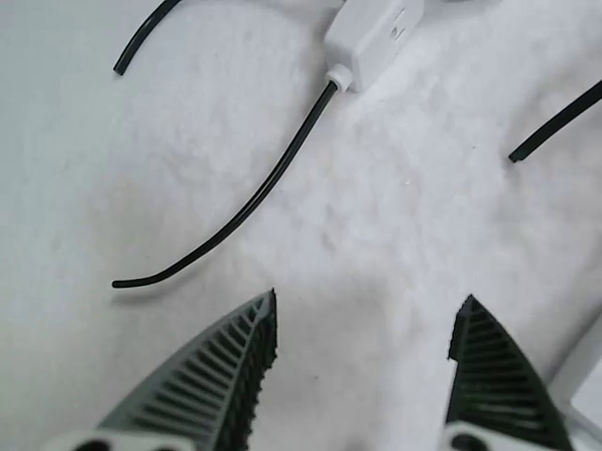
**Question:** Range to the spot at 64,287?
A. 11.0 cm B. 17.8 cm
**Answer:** B

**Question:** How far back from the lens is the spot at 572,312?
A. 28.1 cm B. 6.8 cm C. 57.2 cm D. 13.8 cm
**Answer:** D

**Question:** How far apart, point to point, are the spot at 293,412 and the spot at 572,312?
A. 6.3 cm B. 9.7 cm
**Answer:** B

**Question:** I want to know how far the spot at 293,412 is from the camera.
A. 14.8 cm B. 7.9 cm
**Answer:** A

